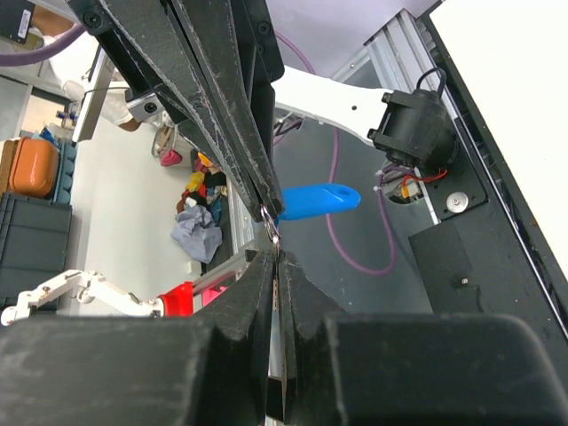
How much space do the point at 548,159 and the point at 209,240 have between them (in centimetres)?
222.4

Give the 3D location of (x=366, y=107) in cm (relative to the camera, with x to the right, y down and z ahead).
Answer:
(10.6, -12.9, 43.4)

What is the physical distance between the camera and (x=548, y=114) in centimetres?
42.3

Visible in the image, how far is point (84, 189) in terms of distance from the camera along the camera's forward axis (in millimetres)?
2270

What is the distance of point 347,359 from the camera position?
3.1 centimetres

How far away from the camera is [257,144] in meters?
0.117

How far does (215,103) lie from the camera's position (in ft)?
0.382

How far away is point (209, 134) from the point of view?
0.117 metres

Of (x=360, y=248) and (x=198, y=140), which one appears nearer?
(x=198, y=140)

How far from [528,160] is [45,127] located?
9.541 ft

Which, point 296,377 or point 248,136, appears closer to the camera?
point 296,377

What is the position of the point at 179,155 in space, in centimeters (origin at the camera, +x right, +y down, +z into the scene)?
(-79.0, -43.2, 269.2)

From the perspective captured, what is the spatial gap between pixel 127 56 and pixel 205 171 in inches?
100.34

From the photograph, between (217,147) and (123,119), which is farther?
(123,119)

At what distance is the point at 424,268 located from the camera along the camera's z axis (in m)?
0.504

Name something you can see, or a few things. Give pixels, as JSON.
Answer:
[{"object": "keyring", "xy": [272, 229]}]

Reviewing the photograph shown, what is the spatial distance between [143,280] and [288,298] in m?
2.365

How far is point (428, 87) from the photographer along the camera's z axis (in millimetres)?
554
